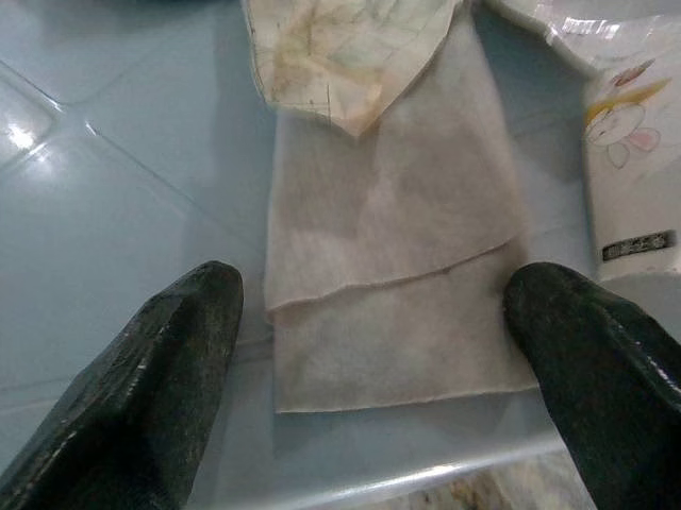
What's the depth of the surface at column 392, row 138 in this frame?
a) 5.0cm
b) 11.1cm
b
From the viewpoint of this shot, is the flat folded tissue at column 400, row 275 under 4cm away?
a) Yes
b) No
b
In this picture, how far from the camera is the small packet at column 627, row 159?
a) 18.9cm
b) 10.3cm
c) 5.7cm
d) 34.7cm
b
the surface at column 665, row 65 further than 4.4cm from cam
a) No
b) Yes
b
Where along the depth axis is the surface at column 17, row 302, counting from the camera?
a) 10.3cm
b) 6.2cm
a
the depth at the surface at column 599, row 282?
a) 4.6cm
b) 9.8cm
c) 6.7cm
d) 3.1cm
b
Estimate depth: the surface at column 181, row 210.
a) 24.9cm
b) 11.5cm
b
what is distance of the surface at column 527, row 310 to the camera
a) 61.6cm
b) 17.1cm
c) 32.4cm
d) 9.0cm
d
